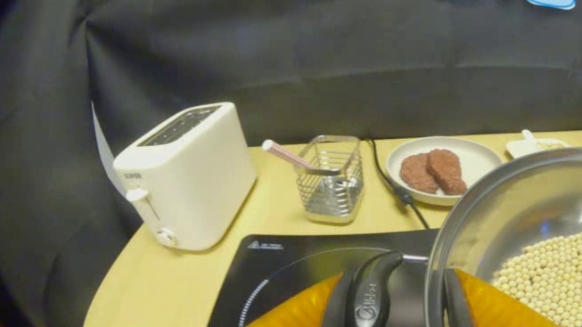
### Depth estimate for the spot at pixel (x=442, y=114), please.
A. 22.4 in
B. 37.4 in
A

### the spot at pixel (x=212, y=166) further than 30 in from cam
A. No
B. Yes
A

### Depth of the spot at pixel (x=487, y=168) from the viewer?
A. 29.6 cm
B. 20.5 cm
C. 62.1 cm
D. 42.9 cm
D

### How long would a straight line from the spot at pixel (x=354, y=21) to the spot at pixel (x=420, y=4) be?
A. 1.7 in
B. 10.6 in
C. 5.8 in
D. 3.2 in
C

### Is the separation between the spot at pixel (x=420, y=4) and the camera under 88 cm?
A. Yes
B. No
A

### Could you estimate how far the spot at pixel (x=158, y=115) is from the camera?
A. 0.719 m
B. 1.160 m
A

